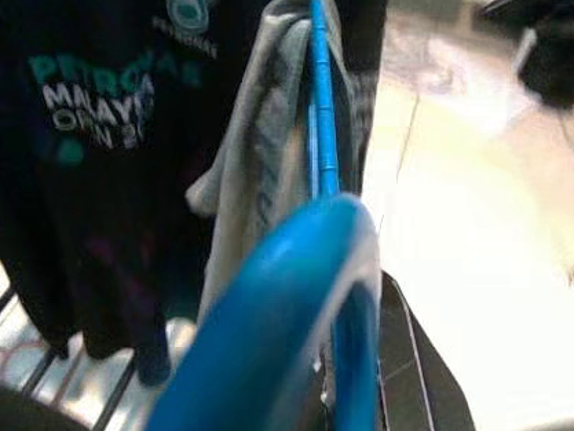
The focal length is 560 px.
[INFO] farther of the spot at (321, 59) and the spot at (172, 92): spot at (172, 92)
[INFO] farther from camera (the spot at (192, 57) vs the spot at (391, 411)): spot at (192, 57)
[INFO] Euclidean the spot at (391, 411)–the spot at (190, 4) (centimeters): 34.1
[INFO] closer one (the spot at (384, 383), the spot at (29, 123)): spot at (384, 383)
